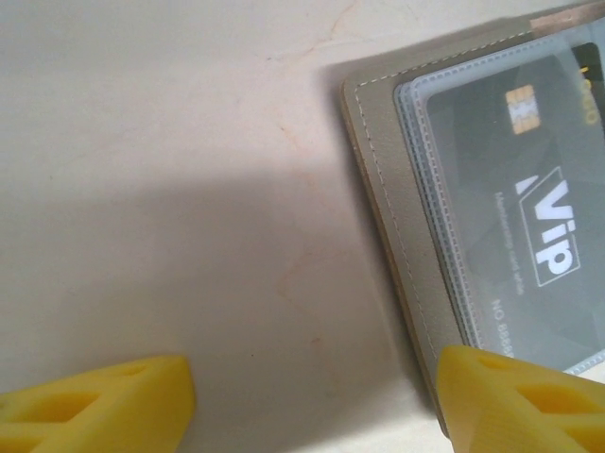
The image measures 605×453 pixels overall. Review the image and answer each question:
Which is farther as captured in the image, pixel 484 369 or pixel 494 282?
pixel 494 282

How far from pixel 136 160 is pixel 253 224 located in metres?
0.030

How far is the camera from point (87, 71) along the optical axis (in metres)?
0.079

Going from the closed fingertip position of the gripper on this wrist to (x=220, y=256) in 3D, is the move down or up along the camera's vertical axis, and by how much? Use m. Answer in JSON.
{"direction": "up", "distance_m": 0.028}

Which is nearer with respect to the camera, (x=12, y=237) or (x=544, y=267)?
(x=12, y=237)

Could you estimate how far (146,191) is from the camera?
3.30 inches

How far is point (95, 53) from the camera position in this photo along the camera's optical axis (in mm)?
79

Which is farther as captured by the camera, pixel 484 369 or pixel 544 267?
pixel 544 267

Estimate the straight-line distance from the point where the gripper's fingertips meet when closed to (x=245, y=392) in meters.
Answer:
0.018

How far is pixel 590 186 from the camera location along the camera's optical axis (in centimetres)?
10.2

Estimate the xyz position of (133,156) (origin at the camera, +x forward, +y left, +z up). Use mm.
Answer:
(83, 38, 16)

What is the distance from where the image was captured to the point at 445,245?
0.095 metres

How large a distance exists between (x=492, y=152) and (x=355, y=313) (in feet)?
0.179

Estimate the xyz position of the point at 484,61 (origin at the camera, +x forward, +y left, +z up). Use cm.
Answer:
(9.2, -4.5, 4.1)

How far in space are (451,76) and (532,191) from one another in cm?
3.8

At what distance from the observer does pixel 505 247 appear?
98 mm

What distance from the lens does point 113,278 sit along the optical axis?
84mm

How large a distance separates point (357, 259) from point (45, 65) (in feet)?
0.272

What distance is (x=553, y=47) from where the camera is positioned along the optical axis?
9.6cm

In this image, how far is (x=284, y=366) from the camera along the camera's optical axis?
9.6cm

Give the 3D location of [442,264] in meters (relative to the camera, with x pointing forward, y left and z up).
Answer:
(0.096, -0.036, -0.010)

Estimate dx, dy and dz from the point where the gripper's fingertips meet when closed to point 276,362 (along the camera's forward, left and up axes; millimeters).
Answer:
(1, 8, 0)

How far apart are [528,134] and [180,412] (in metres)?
0.112

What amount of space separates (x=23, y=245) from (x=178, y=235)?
0.032m

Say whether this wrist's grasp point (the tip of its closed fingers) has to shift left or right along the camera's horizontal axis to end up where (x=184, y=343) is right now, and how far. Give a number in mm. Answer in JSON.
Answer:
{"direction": "left", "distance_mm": 30}
